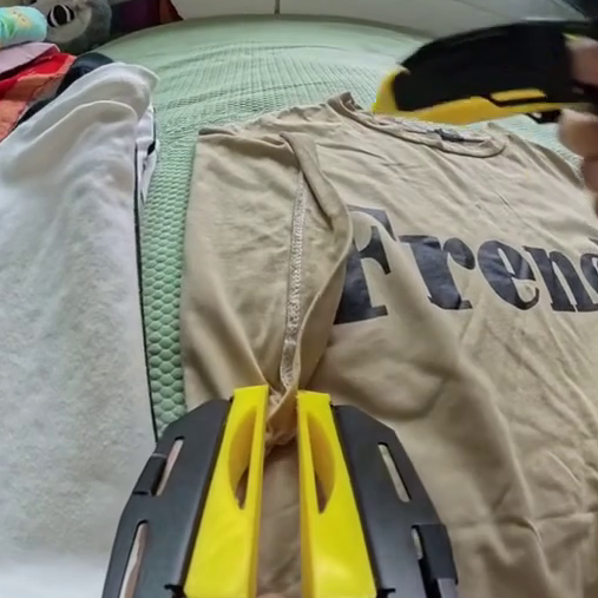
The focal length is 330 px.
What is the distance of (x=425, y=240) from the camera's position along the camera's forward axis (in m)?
0.25

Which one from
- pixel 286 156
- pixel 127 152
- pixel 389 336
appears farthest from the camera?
pixel 286 156

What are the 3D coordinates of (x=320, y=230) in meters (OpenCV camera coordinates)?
(0.015, -0.049, 0.240)

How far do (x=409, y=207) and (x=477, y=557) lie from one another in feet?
0.85

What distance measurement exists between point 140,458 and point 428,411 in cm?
15.2

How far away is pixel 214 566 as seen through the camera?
52mm

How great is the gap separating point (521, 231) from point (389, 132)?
17.1cm

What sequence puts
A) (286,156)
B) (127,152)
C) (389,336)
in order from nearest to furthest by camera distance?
(127,152) < (389,336) < (286,156)

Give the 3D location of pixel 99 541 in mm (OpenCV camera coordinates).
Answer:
(-85, 93, 94)

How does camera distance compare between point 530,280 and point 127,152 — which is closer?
point 127,152

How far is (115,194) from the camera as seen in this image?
14.6 centimetres

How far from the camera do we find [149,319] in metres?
0.20

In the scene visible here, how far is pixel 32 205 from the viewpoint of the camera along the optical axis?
0.493 feet

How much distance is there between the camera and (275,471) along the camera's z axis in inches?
5.84

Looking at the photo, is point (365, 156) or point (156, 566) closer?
point (156, 566)

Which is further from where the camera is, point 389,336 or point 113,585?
point 389,336

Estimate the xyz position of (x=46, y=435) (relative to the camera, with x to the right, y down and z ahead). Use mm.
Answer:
(-109, 49, 107)

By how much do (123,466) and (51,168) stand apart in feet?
0.55

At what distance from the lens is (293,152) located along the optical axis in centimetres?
28.2

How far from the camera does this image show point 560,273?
0.855 feet

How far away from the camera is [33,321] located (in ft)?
0.41

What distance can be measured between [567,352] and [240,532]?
0.27 metres

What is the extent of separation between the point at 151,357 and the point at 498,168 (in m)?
0.41
